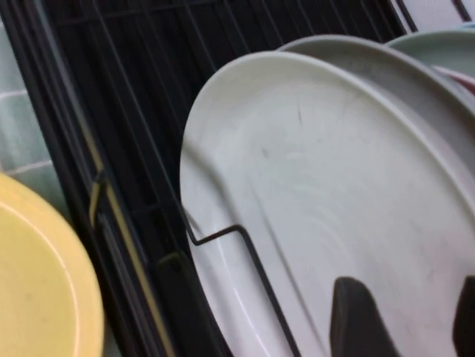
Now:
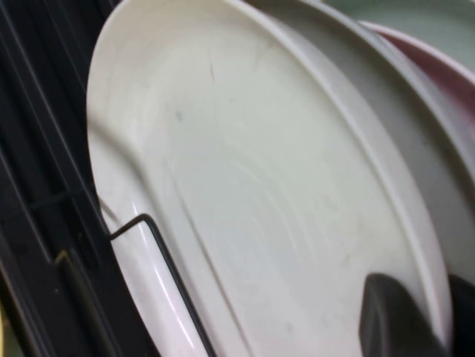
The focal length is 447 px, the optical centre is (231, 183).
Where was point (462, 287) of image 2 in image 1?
on the gripper
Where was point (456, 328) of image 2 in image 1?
on the gripper
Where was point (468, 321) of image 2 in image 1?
on the gripper
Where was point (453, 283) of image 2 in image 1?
on the gripper
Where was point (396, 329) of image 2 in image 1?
on the gripper
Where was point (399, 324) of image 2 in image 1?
on the gripper
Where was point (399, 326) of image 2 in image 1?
on the gripper
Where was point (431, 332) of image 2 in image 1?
on the gripper
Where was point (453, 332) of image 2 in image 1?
on the gripper
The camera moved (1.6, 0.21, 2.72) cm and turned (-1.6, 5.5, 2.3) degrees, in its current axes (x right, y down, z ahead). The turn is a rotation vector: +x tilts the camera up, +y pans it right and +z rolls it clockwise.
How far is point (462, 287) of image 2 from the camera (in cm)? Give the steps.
Same point in image 1: it moves with the camera, so can't triangulate
Depth ≈ 10.3 cm
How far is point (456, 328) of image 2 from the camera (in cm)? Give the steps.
Same point in image 1: it moves with the camera, so can't triangulate
Depth ≈ 10.0 cm
